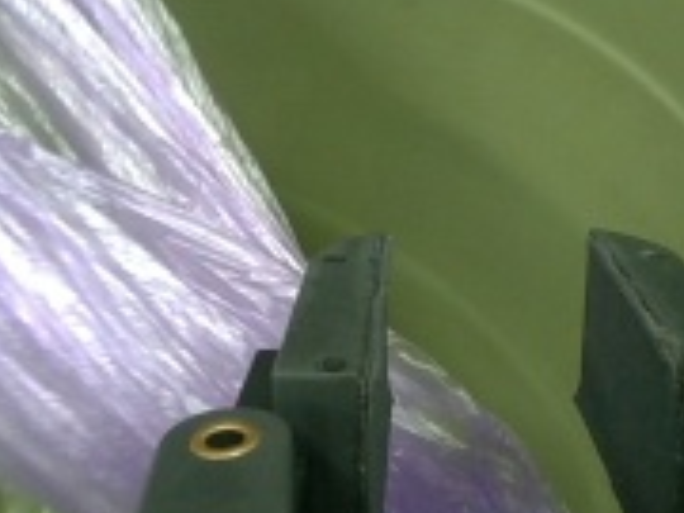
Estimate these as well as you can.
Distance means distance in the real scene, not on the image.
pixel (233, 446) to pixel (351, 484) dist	1.1 cm
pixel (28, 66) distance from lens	13.6 cm
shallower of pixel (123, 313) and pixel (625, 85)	pixel (123, 313)
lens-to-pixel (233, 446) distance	6.8 cm
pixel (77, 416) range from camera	11.3 cm
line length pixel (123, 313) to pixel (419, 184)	13.7 cm
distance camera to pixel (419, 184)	24.2 cm
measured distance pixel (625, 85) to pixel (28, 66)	13.2 cm
